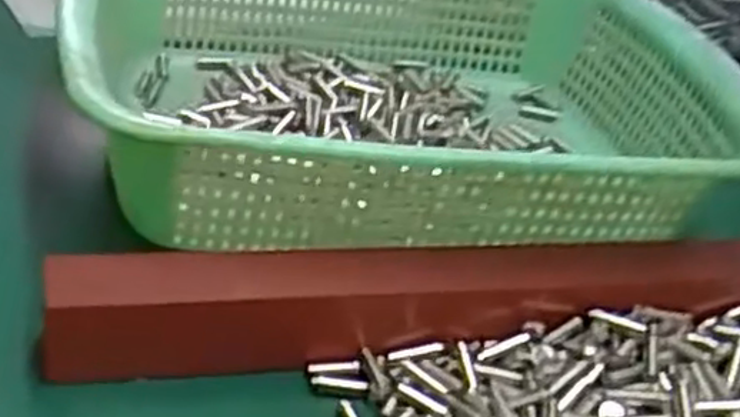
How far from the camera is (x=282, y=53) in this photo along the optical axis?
1.714 ft

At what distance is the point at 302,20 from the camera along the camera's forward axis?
0.526 meters

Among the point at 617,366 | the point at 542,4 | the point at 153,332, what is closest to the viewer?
the point at 153,332

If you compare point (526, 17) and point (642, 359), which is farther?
point (526, 17)

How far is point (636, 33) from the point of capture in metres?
0.500

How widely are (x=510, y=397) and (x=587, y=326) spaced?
0.146ft

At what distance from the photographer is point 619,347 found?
36.5 centimetres

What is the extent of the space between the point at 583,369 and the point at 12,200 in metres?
0.242

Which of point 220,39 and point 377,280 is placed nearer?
point 377,280

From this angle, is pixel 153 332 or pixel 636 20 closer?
pixel 153 332

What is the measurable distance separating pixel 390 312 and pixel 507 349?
51mm

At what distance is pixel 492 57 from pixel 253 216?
247mm

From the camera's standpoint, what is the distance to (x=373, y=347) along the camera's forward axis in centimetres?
35.1

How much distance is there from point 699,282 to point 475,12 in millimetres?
212

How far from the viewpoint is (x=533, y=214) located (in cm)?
37.5

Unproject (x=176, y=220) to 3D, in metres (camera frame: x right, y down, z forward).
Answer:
(-0.074, 0.005, 0.346)

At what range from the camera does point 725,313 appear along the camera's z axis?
0.399 meters

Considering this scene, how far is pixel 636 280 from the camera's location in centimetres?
37.5

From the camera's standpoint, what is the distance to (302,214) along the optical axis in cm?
35.6

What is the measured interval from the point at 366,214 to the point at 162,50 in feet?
0.662

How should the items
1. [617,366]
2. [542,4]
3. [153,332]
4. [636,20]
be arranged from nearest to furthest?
[153,332] → [617,366] → [636,20] → [542,4]

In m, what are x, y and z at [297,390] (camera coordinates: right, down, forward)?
(-0.027, 0.067, 0.336)

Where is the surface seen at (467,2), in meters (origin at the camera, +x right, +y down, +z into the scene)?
(0.054, -0.116, 0.527)
